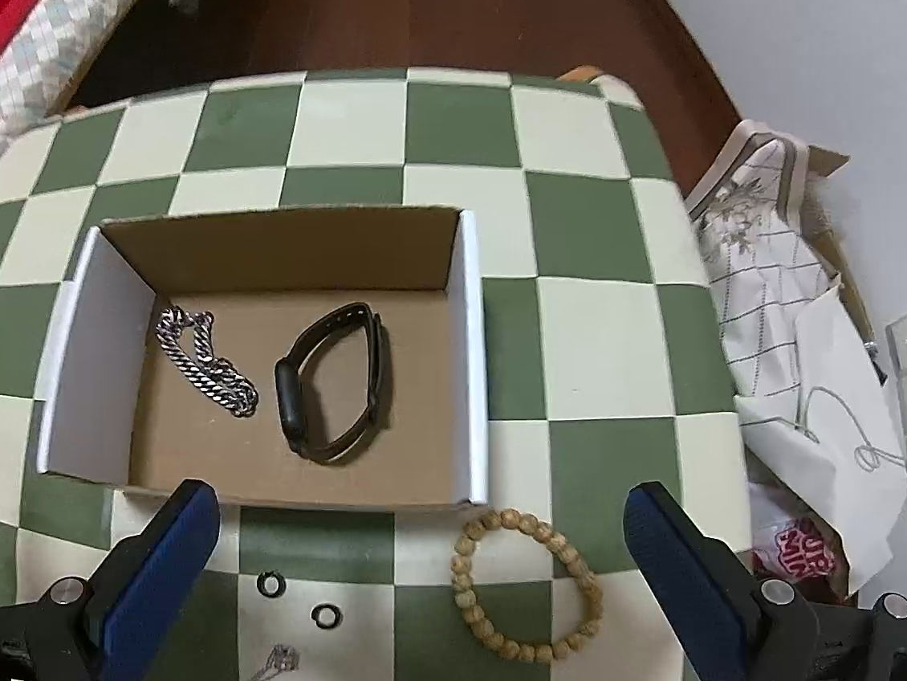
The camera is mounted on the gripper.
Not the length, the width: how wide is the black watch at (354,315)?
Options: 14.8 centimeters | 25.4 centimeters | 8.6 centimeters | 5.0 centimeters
5.0 centimeters
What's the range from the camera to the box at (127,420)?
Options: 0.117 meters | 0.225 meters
0.225 meters
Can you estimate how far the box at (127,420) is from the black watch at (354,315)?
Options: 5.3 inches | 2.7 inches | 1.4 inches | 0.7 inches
5.3 inches
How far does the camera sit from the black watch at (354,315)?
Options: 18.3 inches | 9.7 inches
9.7 inches
